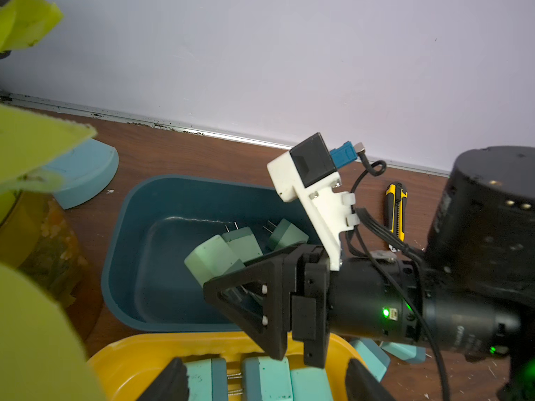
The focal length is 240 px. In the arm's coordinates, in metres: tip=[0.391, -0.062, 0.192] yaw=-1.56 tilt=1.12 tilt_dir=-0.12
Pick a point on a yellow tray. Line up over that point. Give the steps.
Yellow tray: pixel (144, 365)
Spot straight below the gripper: (219, 391)
Error right in the picture ~ -0.070 m
Error up in the picture ~ 0.020 m
Picture right, in the arm's axes = (cos(yaw), sin(yaw)) = (cos(-1.56), sin(-1.56)) = (0.011, -1.000)
Picture up, in the arm's axes = (-sin(yaw), cos(yaw)) = (1.000, 0.011)
Move = error right * picture right + error up * picture up = -0.070 * (0.011, -1.000) + 0.020 * (1.000, 0.011) = (0.019, 0.070) m
New position = tip + move = (0.391, -0.062) + (0.019, 0.070) = (0.410, 0.008) m
Length of the move = sqrt(0.019**2 + 0.070**2) = 0.073 m
Lined up to begin with (within 0.02 m)? 0.073 >= 0.02, so no
